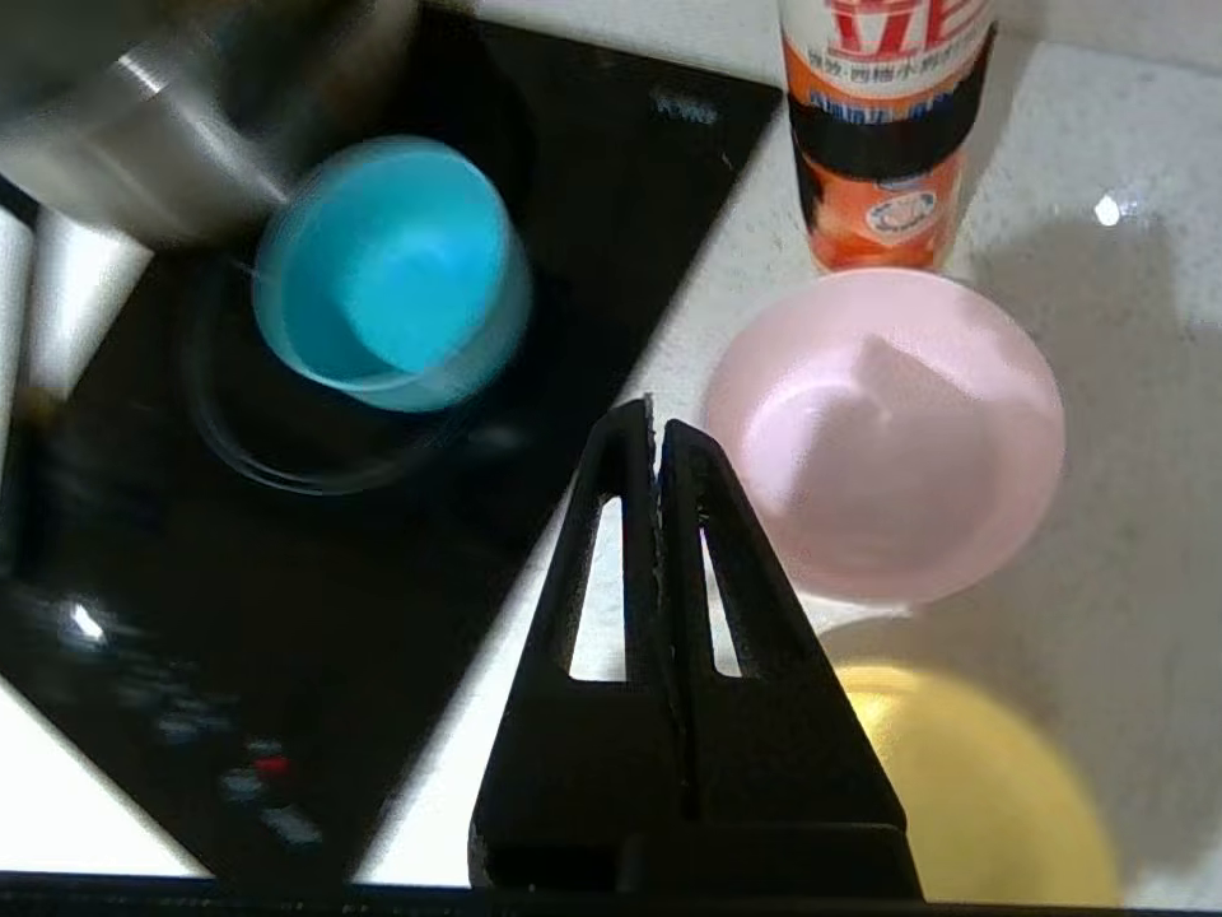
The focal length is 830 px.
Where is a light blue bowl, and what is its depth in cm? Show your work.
Location: (393, 282)
Opposite edges: (296, 195), (502, 367)
Apparent span = sqrt((502 - 296)**2 + (367 - 195)**2) = 268 px
True span ~ 12.4 cm
Depth = focal length * true span / apparent span = 830 * 12.4 / 268 = 38.4 cm
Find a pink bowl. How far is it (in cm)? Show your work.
Location: (886, 409)
Opposite edges: (813, 283), (980, 578)
Apparent span = sqrt((980 - 813)**2 + (578 - 283)**2) = 339 px
True span ~ 12.7 cm
Depth = focal length * true span / apparent span = 830 * 12.7 / 339 = 31.1 cm
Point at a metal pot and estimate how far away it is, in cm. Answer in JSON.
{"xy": [155, 110], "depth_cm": 33.2}
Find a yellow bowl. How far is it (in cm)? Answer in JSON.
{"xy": [1004, 829], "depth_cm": 27.0}
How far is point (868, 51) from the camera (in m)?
0.204
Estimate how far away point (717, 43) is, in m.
0.392
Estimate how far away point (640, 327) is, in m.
0.365
